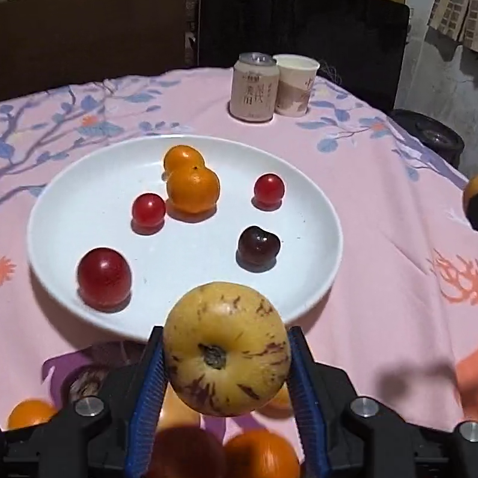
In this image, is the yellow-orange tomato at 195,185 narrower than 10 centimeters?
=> yes
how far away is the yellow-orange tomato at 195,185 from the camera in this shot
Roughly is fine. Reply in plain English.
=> The yellow-orange tomato at 195,185 sits about 31 centimeters away.
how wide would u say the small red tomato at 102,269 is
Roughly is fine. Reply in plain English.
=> It's about 4 centimeters across.
